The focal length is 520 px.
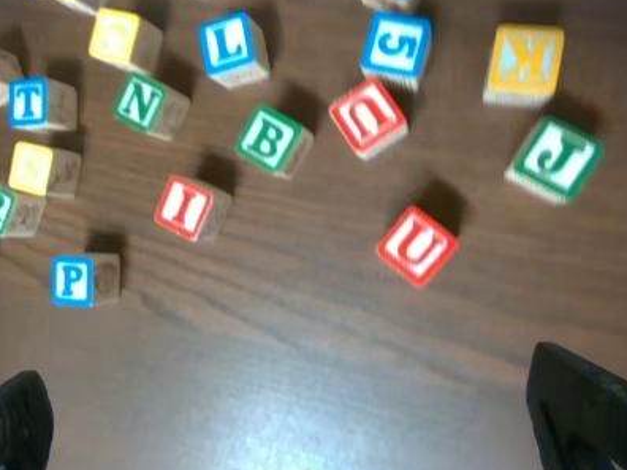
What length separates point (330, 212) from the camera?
0.992 feet

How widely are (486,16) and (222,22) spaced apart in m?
0.145

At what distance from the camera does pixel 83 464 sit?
346 mm

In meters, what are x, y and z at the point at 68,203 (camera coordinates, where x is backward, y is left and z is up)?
(-0.342, 0.169, 0.022)

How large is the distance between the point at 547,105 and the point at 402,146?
0.076 meters

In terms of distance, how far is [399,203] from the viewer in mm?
294

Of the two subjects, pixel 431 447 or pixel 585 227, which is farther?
pixel 431 447

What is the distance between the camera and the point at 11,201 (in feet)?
1.041

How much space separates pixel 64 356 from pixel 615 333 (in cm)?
33.5

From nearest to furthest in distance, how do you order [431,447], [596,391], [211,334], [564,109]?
[596,391] → [564,109] → [431,447] → [211,334]

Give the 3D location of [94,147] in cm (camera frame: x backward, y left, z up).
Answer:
(-33.6, 14.9, 5.9)

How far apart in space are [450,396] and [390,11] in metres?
0.216

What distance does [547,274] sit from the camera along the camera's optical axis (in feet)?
0.914

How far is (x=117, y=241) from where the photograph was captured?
33.4 centimetres

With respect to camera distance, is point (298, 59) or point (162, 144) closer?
point (298, 59)

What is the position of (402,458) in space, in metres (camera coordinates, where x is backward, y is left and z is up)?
(-0.298, -0.049, -0.125)

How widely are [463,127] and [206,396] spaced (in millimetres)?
222

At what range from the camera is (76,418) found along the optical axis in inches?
13.60

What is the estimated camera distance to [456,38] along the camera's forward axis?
0.284 metres

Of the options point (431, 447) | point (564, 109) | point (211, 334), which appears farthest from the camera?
point (211, 334)

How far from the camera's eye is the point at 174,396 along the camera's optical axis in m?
0.328

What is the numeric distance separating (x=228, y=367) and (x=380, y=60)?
0.201 m

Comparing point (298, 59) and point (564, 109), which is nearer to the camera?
point (564, 109)
